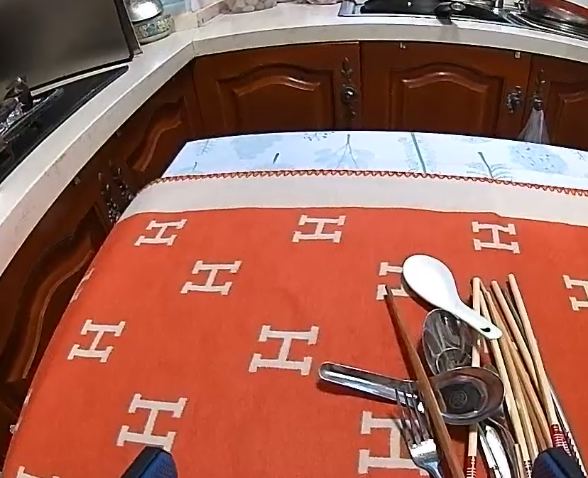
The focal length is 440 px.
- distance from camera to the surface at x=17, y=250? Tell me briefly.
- That's 0.394m.
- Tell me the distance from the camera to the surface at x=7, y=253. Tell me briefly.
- I'd estimate 0.378m.
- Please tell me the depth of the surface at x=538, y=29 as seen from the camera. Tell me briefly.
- The camera is 0.837m from the surface at x=538, y=29.
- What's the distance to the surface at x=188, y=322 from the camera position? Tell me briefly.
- Looks like 0.363m.
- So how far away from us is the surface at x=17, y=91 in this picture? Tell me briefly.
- 0.656m, roughly.
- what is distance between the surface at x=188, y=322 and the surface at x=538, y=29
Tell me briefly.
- That's roughly 0.994m.
